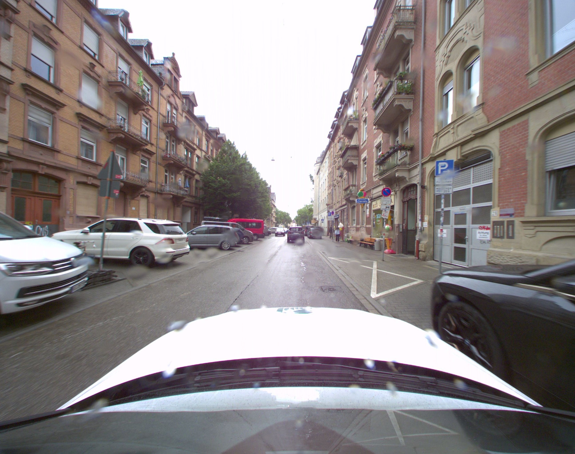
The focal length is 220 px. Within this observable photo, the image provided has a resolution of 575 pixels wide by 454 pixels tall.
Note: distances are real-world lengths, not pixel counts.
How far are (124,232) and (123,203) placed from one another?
13.2 m

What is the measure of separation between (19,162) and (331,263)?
54.1 feet

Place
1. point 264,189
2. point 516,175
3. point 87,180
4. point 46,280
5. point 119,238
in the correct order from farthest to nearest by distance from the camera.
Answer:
point 264,189
point 87,180
point 119,238
point 516,175
point 46,280

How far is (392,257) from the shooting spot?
1044 cm

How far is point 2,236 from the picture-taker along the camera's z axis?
10.8 feet

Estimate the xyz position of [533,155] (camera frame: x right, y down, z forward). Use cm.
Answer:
(590, -168, 524)

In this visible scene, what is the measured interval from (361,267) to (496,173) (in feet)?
15.8

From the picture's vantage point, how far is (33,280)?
3297 millimetres

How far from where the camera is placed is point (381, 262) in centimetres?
921

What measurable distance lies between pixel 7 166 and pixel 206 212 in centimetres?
2392

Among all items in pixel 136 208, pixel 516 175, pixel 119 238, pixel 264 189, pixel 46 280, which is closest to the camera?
pixel 46 280

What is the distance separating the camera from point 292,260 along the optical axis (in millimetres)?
9941

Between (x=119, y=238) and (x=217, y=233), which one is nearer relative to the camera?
(x=119, y=238)

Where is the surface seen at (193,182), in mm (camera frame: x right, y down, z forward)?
(-13624, -5979, 29896)

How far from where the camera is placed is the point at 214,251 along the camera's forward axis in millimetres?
13414

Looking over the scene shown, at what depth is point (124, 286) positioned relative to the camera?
218 inches

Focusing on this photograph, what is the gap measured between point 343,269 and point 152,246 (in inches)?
267

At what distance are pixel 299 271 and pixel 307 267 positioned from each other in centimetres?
89

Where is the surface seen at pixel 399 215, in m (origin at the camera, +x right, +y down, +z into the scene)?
(6.02, -0.58, 11.98)

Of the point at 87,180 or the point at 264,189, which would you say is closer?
the point at 87,180

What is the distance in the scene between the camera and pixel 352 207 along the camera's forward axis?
22.4 metres

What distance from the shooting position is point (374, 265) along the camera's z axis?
8.26 metres

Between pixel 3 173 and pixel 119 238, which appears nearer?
pixel 119 238
